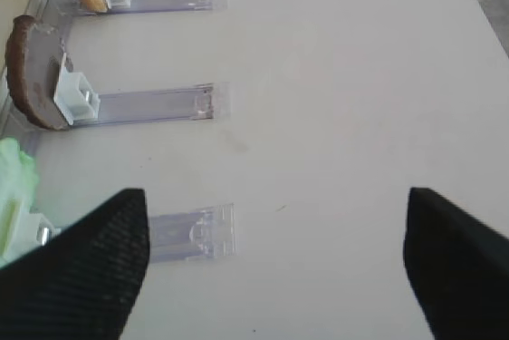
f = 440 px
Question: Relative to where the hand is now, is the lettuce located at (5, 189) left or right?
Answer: I'm going with left.

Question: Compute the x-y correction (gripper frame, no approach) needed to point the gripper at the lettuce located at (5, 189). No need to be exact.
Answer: It's 0.17 m left and 0.07 m down in the gripper's frame.

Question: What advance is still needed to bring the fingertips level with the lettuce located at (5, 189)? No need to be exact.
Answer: 0.14 m from the fingertips.

